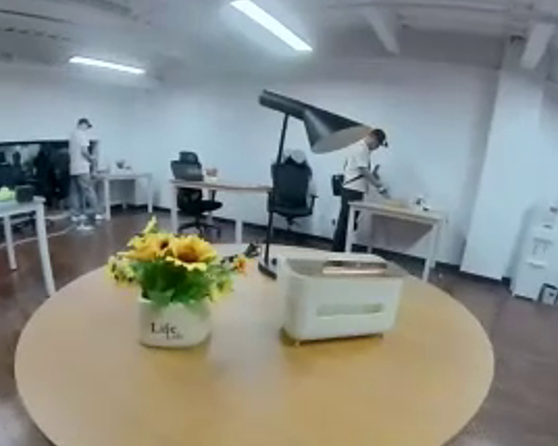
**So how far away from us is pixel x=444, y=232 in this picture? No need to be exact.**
Maybe 3.6 meters.

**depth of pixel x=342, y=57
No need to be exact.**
Looks like 4.2 meters.

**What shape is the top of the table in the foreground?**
The tabletop is round.

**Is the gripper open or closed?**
No gripper is visible.

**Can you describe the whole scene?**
A wooden table in the foreground holds a pot of yellow flowers, a black lamp and a white box-like appliance that looks like a toaster. Behind it is a white-walled room with more tables, black office chairs and two people in light shirts and dark caps standing at tables. Long bright lights are on the ceiling.

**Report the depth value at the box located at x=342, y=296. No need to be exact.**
Close to 0.5 meters.

